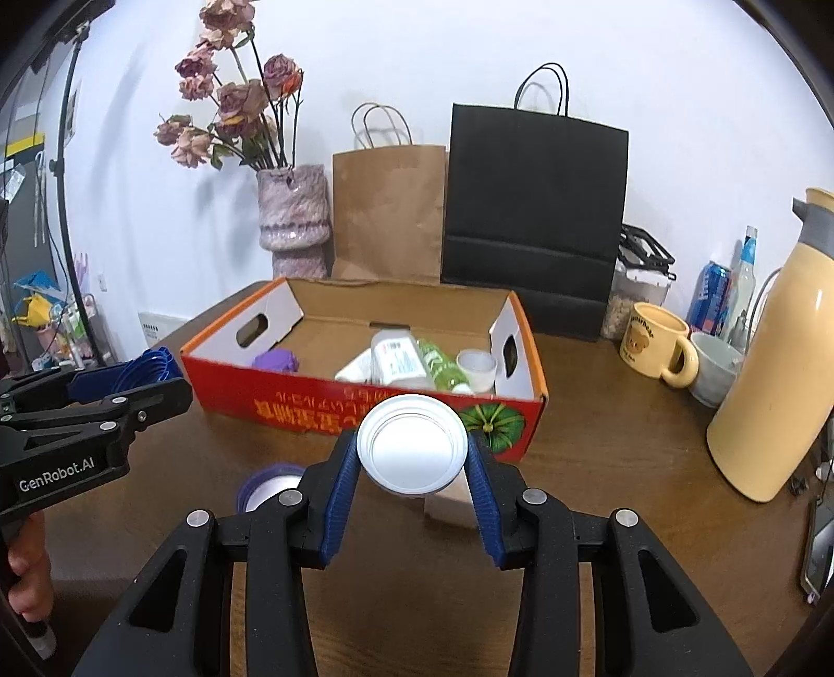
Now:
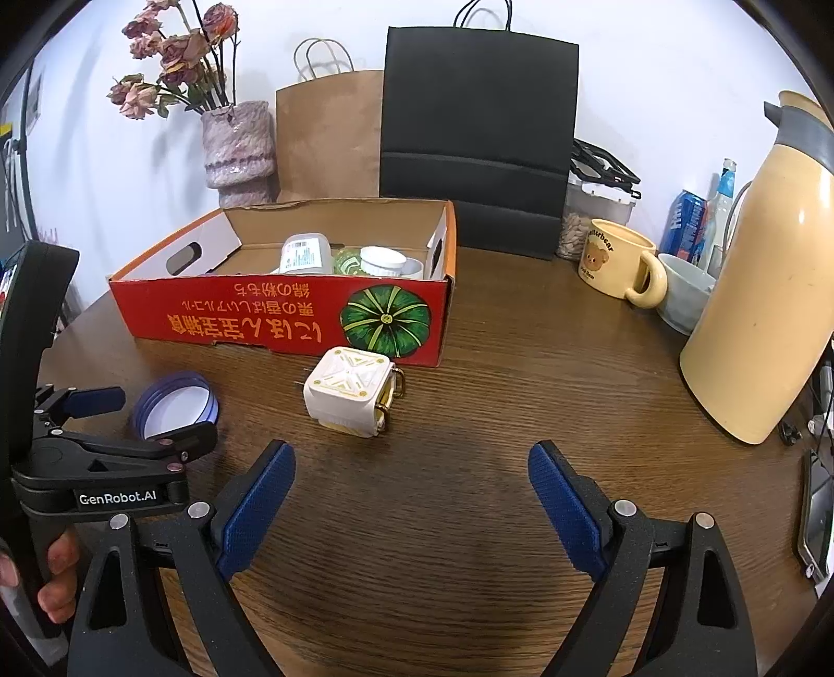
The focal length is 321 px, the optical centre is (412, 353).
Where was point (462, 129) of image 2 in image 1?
[522, 217]
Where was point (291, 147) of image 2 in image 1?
[349, 215]
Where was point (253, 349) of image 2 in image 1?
hidden
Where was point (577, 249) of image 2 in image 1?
[619, 330]
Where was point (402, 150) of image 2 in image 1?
[466, 234]
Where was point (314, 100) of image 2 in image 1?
[375, 170]
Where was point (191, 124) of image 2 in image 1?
[240, 173]
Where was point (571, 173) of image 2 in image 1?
[617, 260]
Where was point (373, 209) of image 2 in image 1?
[441, 295]
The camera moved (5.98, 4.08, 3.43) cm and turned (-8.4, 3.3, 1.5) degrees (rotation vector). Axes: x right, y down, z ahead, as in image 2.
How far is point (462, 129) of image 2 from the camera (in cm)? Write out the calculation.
In image 1: (522, 217)
Lens distortion: too large to triangulate
Estimated depth ≈ 33.1 cm
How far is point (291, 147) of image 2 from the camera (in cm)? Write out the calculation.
In image 1: (349, 215)
Lens distortion: too large to triangulate
Estimated depth ≈ 42.9 cm
